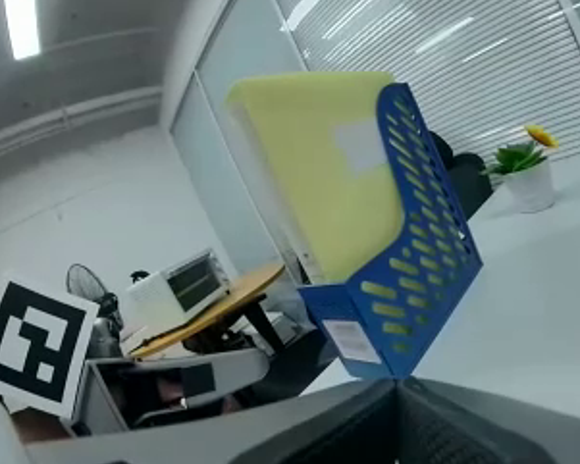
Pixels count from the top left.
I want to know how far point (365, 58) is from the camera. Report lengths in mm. 1111 mm from the camera.
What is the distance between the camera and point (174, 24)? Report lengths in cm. About 225.9 cm from the camera.
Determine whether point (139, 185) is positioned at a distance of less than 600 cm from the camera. Yes
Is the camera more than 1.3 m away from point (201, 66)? Yes
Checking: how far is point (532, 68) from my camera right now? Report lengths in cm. About 62.5 cm from the camera.
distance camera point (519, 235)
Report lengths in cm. The depth is 39.0 cm.
